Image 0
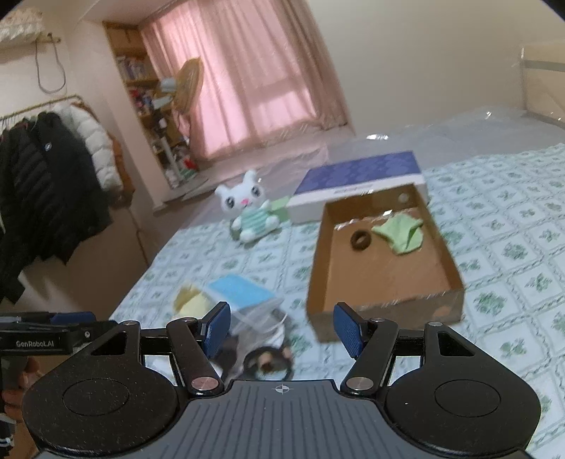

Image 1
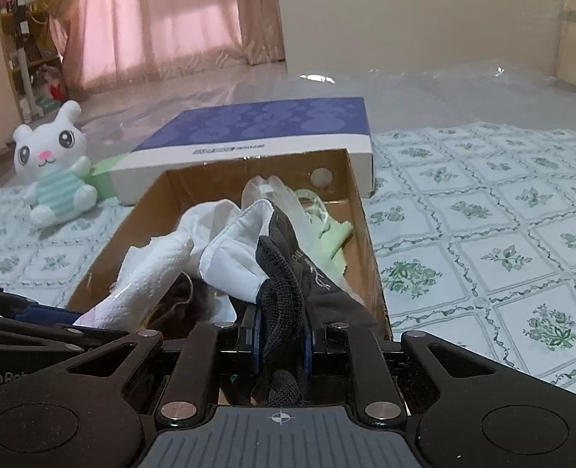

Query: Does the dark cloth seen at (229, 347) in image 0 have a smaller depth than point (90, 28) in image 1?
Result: yes
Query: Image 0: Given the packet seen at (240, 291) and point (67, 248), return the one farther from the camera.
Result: point (67, 248)
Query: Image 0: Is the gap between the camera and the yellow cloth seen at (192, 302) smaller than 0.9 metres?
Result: yes
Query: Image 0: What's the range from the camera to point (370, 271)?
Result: 0.444 metres
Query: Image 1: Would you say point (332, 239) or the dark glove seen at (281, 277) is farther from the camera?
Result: point (332, 239)
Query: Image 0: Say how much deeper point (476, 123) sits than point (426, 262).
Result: 0.496 metres
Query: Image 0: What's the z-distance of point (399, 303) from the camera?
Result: 0.290 metres
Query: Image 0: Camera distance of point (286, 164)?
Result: 1.256 metres
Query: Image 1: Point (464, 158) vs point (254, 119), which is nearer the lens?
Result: point (464, 158)
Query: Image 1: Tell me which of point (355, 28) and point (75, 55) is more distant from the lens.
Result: point (75, 55)
